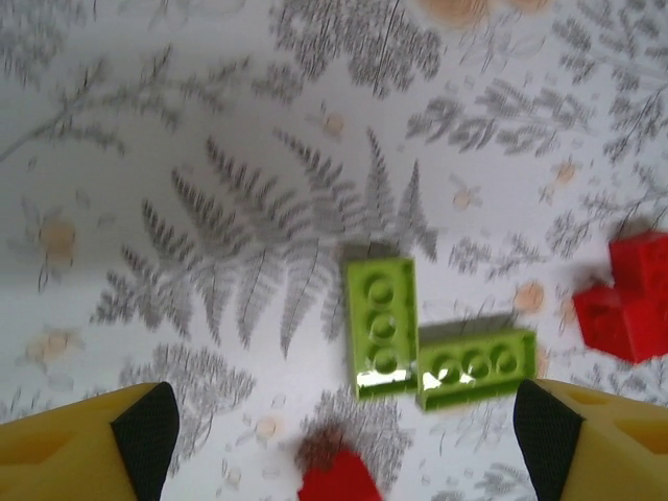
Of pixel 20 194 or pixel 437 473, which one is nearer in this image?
pixel 20 194

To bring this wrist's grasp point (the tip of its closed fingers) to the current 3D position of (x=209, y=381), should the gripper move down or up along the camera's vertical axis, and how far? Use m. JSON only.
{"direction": "down", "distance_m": 0.024}

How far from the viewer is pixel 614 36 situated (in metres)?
0.218

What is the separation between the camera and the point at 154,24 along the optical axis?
0.166 m

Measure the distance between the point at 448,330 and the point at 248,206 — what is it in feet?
0.381

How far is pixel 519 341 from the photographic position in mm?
208

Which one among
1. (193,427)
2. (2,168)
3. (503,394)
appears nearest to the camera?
(2,168)

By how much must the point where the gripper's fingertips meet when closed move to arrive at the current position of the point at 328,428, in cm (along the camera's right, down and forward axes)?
(-0.6, 5.1, 10.2)

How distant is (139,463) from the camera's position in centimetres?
7.8

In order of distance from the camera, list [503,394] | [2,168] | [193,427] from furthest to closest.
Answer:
[503,394] → [193,427] → [2,168]

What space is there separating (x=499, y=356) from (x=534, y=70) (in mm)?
148

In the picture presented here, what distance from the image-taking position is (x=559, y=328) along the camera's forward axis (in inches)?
8.77

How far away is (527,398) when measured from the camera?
0.087m

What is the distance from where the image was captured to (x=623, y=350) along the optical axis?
0.203 metres

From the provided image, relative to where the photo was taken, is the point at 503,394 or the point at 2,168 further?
the point at 503,394

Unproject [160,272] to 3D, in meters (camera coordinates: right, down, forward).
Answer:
(-0.076, 0.009, 0.173)

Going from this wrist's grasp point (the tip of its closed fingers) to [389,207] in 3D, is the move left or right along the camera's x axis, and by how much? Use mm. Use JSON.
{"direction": "right", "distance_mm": 23}

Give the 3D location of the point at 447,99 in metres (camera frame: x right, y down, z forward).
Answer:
(0.054, -0.074, 0.198)

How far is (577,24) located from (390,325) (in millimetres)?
186

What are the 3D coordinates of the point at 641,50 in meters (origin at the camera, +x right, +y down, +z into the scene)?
(0.168, -0.111, 0.223)

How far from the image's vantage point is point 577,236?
0.726ft

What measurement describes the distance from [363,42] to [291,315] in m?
0.130

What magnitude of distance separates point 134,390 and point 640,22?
29.3 centimetres

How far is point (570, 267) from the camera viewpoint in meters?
0.222

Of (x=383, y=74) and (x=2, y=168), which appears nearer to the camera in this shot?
(x=2, y=168)

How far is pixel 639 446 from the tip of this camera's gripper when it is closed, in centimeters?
5.5

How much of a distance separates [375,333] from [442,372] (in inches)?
1.64
